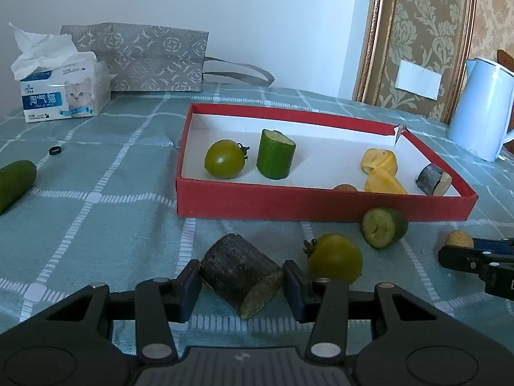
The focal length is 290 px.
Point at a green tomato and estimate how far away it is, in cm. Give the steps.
Location: (224, 161)
Edges: (206, 153), (244, 165)
Apparent size = √((244 − 206)² + (165 − 153)²) = 40 px
Physical size ≈ 3.5 cm
Depth = focal length × physical size / apparent size = 290 × 3.5 / 40 = 25.4 cm
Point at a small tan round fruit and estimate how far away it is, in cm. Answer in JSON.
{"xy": [461, 239], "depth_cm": 18.6}
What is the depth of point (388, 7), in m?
0.58
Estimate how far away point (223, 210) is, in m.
0.21
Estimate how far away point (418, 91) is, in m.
0.72
